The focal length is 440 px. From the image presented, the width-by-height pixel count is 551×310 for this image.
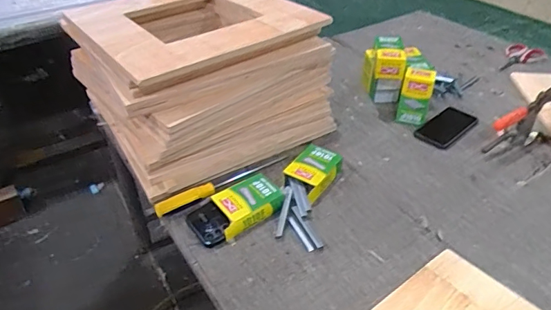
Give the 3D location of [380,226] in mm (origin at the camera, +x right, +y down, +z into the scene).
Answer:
(180, 122, 767)

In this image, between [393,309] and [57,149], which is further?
[57,149]

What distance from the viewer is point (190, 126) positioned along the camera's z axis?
0.761m

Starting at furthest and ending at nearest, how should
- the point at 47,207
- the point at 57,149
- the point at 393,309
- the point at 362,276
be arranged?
the point at 57,149 → the point at 47,207 → the point at 362,276 → the point at 393,309

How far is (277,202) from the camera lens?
2.581 ft

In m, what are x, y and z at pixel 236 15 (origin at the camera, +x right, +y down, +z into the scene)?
(-0.092, -0.331, 1.031)

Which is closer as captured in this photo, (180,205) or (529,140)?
(180,205)

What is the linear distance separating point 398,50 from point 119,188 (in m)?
1.122

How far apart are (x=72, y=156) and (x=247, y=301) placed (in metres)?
1.353

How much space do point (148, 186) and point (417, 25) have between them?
1.068m

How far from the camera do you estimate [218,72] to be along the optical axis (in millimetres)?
793

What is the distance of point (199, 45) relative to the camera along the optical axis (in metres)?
0.786

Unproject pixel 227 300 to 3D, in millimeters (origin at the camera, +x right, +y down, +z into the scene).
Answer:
(-72, 215, 658)

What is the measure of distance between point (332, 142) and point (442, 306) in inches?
16.71

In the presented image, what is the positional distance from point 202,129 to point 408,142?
0.461 m

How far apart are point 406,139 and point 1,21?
121.0 cm

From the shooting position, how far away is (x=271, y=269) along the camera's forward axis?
69.8 centimetres

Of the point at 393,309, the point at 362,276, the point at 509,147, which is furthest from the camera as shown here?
the point at 509,147

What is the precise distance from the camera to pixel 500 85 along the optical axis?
3.788ft

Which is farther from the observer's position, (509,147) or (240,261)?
(509,147)

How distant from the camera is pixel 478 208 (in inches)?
31.83

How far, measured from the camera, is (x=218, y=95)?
785mm

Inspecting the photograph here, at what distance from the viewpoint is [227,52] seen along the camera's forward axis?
786 mm
